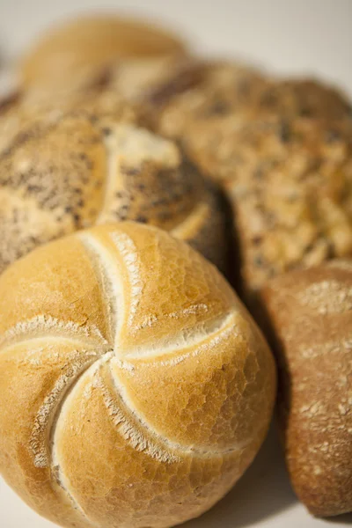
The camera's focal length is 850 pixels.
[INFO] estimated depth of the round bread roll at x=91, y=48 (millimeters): 471
